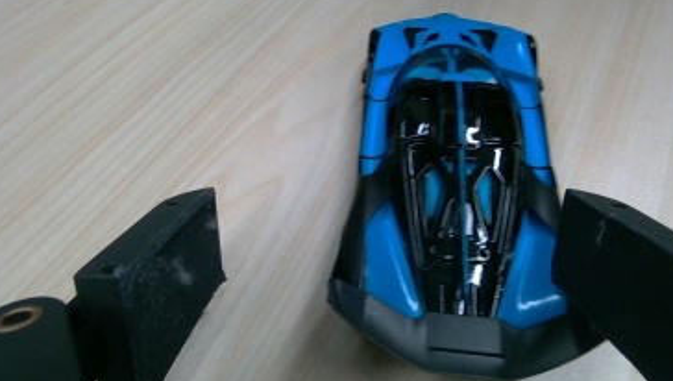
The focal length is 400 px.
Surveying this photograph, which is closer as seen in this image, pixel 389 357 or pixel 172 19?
pixel 389 357

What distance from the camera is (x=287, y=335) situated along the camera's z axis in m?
0.130

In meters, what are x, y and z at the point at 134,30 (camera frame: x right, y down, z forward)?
(-0.110, -0.087, 0.220)

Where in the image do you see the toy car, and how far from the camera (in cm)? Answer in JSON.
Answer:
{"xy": [453, 209], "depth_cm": 11.2}

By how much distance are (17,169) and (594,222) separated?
0.700 ft

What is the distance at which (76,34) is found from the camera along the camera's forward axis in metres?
0.222

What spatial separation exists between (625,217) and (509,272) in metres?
0.031

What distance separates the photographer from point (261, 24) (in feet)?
0.696

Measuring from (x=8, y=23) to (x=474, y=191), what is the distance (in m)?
0.275

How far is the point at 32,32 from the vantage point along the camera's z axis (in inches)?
8.95

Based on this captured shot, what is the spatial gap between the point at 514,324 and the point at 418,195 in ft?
0.133

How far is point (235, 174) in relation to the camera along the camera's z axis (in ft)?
0.538

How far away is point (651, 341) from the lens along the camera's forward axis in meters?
0.065

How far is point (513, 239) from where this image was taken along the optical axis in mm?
106

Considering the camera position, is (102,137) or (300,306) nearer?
(300,306)

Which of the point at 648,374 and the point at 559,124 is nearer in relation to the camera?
the point at 648,374

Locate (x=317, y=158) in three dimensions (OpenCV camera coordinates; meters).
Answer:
(-0.008, -0.013, 0.165)

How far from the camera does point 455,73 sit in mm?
140
